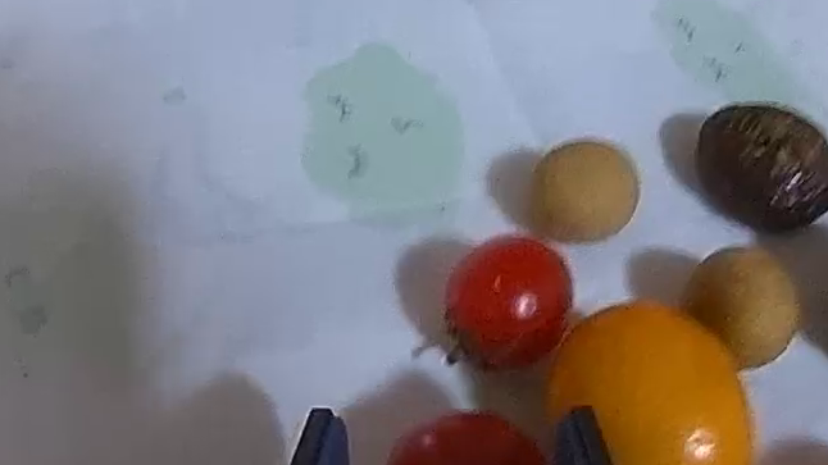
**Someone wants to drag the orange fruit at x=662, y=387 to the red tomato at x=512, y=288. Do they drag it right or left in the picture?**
left

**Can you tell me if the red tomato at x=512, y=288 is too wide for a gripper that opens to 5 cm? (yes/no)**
no

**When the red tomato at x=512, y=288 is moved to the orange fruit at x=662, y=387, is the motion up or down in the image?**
down

